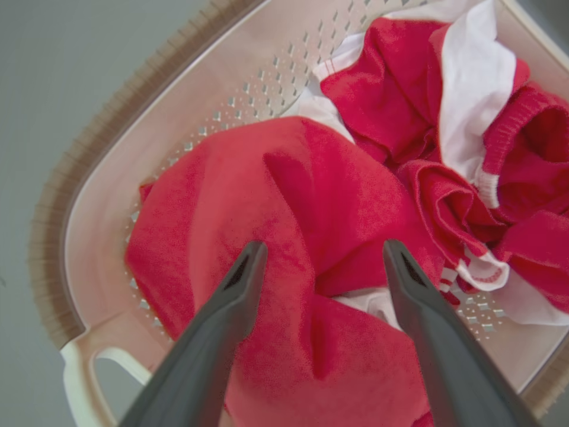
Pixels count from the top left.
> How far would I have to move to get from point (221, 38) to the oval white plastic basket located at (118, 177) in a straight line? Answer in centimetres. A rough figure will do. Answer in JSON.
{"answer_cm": 9}
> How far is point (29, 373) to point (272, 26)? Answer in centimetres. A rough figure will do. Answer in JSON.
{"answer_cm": 38}
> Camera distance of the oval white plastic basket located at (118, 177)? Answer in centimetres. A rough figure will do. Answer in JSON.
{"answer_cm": 16}
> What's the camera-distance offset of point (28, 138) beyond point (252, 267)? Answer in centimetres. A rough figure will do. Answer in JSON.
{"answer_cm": 22}
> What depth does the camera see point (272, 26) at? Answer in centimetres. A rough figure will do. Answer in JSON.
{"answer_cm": 17}
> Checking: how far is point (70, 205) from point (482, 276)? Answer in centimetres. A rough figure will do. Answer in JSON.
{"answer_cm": 20}
